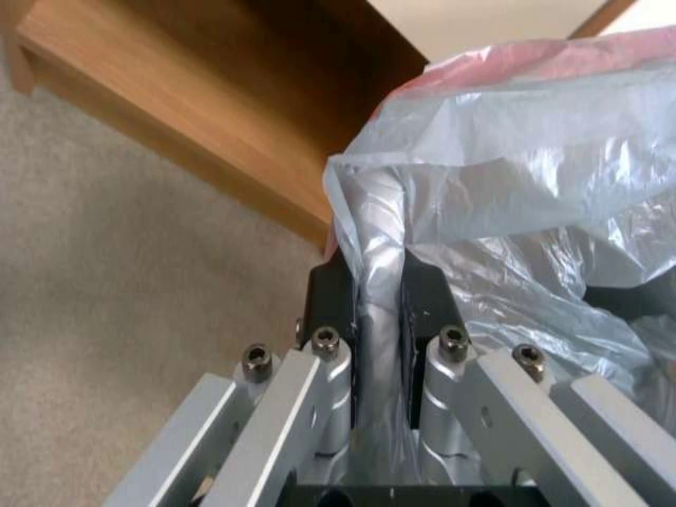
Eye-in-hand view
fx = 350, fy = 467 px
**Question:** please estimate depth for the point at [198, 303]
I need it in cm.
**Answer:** approx. 39.5 centimeters

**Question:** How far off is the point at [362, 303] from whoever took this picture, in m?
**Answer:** approx. 0.111 meters

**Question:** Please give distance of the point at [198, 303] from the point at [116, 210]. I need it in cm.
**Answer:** approx. 11.6 centimeters

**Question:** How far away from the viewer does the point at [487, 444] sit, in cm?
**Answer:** approx. 7.8 centimeters

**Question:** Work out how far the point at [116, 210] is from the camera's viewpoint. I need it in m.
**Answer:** approx. 0.374 meters

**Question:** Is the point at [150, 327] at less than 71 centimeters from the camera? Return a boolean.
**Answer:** true

